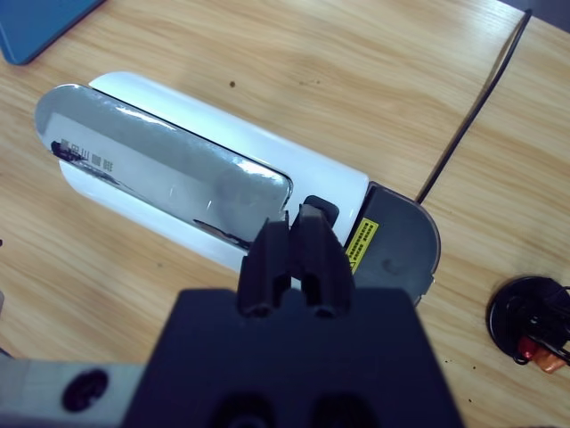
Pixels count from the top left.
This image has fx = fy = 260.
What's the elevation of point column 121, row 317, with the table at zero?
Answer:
0.0 centimeters
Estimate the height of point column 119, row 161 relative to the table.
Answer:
22.2 centimeters
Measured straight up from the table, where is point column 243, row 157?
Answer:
21.6 centimeters
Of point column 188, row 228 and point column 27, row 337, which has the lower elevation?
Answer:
point column 27, row 337
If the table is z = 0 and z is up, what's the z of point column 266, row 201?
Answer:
22.1 centimeters
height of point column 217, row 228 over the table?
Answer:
21.8 centimeters
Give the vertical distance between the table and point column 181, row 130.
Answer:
21.5 centimeters
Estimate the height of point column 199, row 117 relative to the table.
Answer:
20.6 centimeters
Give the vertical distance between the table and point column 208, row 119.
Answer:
20.6 centimeters
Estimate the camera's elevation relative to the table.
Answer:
36.7 centimeters
